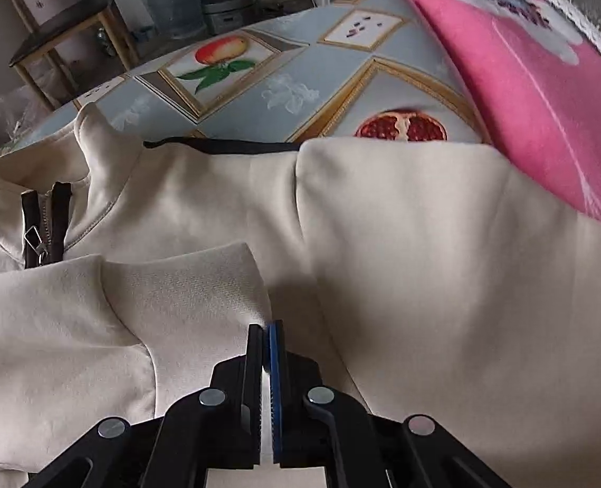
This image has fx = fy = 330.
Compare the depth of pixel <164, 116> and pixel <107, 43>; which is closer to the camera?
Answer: Pixel <164, 116>.
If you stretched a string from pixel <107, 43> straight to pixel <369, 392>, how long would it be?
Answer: 1.787m.
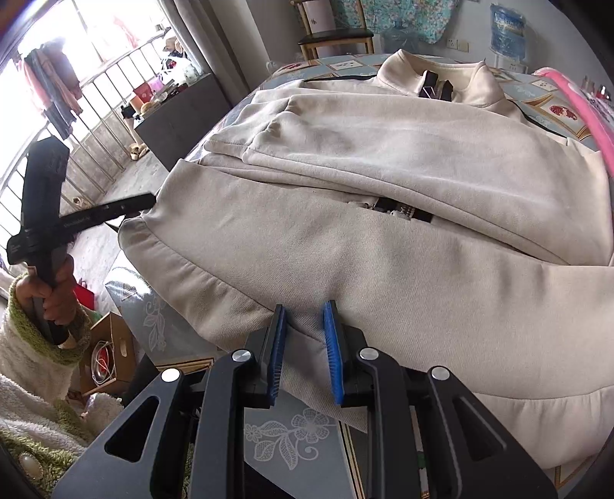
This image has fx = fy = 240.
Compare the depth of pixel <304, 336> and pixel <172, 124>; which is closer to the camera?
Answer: Pixel <304, 336>.
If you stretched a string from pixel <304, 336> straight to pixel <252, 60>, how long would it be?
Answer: 1.820m.
